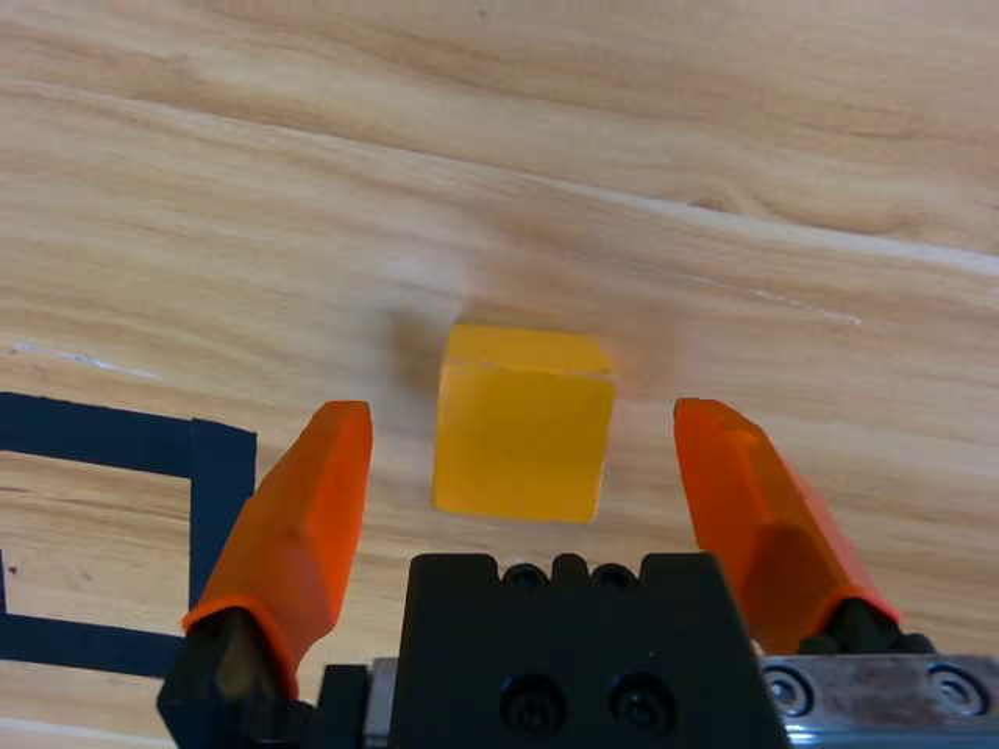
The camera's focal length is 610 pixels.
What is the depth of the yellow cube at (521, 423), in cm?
13.9
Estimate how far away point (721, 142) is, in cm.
15.8
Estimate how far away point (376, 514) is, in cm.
19.4
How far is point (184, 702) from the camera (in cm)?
7.3
